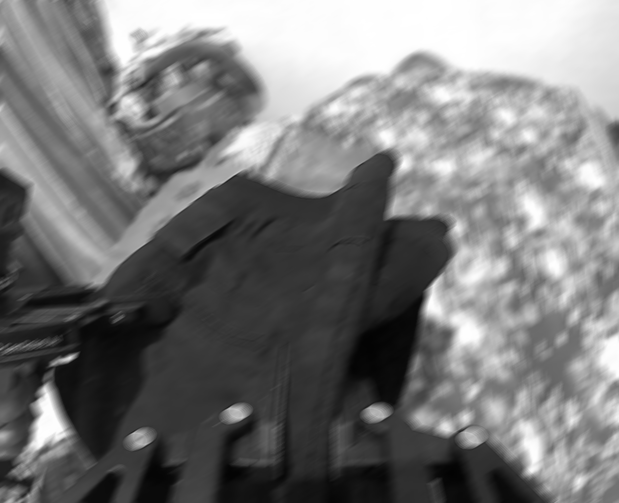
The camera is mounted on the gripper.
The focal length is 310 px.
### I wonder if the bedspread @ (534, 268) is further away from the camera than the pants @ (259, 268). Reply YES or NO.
YES

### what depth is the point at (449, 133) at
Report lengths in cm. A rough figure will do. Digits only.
53

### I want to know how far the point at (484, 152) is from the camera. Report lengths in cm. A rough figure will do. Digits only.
44

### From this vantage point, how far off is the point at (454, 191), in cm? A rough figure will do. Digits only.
34

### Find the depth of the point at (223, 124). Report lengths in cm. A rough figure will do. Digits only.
152

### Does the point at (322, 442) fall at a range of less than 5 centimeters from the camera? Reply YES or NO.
NO

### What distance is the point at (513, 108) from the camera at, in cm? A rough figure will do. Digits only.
44

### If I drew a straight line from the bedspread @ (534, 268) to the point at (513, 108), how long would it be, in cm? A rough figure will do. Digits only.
36

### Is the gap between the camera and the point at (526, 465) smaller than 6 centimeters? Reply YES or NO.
NO

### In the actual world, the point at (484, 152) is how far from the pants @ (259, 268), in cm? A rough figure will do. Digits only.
45

